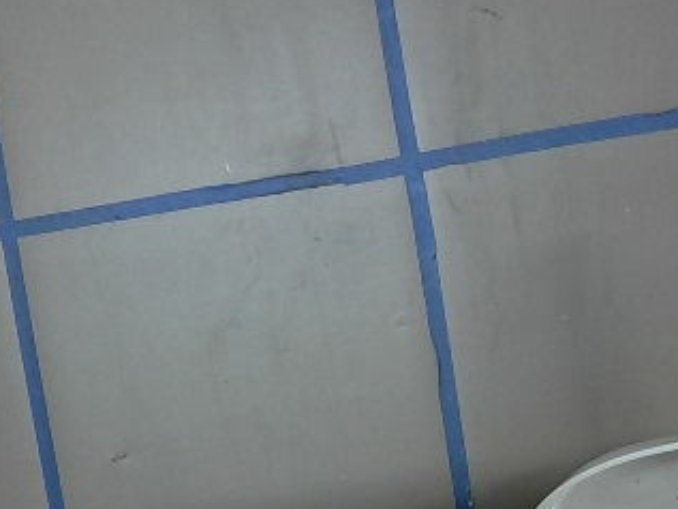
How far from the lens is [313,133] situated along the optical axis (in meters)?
0.544

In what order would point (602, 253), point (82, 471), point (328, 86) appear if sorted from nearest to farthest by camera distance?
point (602, 253) → point (328, 86) → point (82, 471)

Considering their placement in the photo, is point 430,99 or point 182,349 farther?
point 182,349

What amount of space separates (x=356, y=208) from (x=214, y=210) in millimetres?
79

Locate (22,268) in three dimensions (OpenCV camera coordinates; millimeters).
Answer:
(-179, 9, 586)

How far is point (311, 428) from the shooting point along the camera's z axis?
545mm

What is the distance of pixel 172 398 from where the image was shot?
56.5 centimetres

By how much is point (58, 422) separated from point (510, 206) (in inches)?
11.19

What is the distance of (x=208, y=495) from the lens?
0.560 m

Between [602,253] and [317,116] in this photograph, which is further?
[317,116]

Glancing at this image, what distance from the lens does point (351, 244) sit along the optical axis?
539 millimetres

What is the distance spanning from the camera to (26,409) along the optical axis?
58.6 cm

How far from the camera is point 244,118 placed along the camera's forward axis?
55.3cm

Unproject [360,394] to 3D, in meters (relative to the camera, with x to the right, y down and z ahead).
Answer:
(0.011, 0.076, 0.539)

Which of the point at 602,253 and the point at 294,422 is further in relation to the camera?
the point at 294,422

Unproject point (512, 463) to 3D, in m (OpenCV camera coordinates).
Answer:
(0.092, 0.110, 0.519)

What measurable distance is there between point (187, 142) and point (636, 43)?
0.243m

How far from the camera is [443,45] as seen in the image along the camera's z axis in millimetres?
527

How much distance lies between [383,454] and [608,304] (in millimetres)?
144

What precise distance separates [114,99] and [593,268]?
27.6cm

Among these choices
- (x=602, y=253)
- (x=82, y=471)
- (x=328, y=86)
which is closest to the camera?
(x=602, y=253)

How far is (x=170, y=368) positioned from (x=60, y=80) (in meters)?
0.171

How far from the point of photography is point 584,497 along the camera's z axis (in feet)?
1.663
